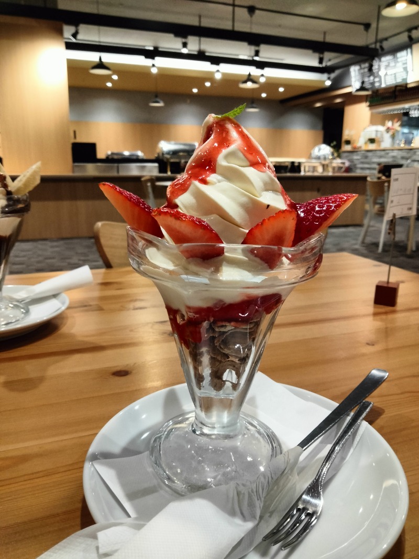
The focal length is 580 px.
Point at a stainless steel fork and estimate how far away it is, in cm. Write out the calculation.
Pixel: (313, 492)
Opposite edges: (281, 548), (366, 400)
Span in the image = √((366 − 281)² + (548 − 400)²) = 171 px
True span ≈ 9.2 cm
Distance from the camera = focal length × true span ÷ span in the image = 580 × 9.2 ÷ 171 = 31.2 cm
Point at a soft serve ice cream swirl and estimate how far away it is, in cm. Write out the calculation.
Pixel: (228, 181)
Opposite edges: (209, 116), (242, 239)
Span in the image = √((242 − 209)² + (239 − 116)²) = 127 px
True span ≈ 8.0 cm
Distance from the camera = focal length × true span ÷ span in the image = 580 × 8.0 ÷ 127 = 36.5 cm
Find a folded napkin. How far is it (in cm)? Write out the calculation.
Pixel: (56, 285)
Opposite edges: (9, 298), (91, 273)
Span in the image = √((91 − 9)² + (298 − 273)²) = 86 px
True span ≈ 8.4 cm
Distance from the camera = focal length × true span ÷ span in the image = 580 × 8.4 ÷ 86 = 56.7 cm
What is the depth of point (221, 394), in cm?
36.8
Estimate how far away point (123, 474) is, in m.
0.331
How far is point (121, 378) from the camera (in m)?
0.441
